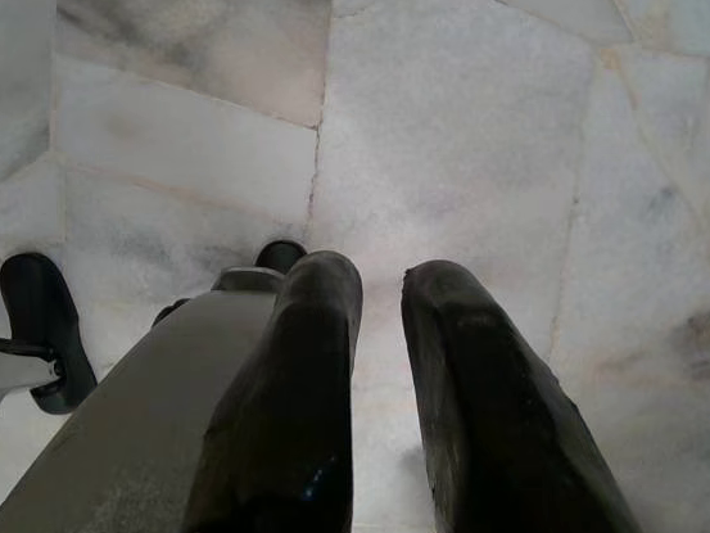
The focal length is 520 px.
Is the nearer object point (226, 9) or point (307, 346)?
point (307, 346)

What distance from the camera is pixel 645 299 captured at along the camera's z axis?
2.143ft

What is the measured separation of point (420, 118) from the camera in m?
0.603

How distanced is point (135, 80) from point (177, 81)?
0.048 metres

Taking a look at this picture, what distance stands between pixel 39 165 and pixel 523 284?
588 millimetres

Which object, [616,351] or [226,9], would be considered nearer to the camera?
[226,9]

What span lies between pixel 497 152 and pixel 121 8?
1.505 feet

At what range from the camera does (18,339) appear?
1.929 feet

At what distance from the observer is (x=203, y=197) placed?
0.606 metres

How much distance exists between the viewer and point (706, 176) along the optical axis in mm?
631

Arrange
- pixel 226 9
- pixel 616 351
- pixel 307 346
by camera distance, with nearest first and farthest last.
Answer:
pixel 307 346 < pixel 226 9 < pixel 616 351

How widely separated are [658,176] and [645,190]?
23 millimetres

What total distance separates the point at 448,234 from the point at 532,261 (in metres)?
0.109

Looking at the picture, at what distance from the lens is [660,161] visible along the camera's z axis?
2.052 feet

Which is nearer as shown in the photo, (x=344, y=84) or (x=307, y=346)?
(x=307, y=346)

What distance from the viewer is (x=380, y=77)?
0.594 m

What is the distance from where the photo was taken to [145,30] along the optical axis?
22.64 inches

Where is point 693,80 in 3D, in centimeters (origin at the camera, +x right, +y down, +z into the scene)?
(40.4, -22.2, 61.2)

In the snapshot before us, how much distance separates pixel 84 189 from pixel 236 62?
23.0cm

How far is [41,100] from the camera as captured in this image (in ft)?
1.905

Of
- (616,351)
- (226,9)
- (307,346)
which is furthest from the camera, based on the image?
(616,351)

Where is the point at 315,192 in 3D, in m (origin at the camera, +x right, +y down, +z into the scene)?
(-0.047, -0.088, 0.612)

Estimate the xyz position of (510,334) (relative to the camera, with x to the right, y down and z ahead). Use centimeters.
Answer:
(2.0, 0.9, 6.8)
